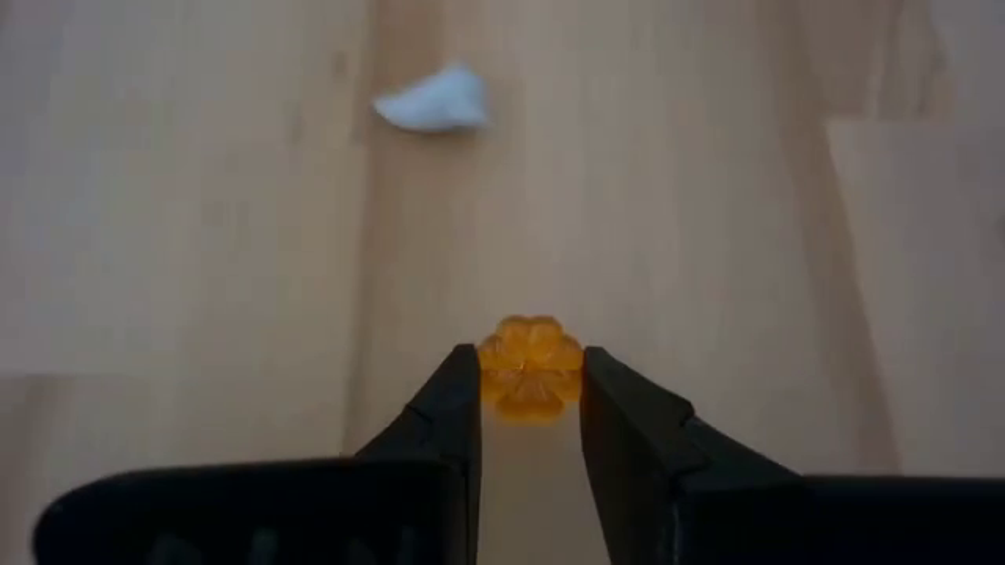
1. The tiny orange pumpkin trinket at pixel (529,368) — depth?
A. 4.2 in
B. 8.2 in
A
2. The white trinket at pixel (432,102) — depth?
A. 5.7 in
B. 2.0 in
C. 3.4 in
A
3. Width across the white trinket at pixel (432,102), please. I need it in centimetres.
1.6 cm.
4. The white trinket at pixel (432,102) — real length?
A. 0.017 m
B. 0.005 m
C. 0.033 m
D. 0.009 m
C
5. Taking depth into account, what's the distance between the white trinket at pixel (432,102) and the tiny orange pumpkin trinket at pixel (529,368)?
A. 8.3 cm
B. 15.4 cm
A
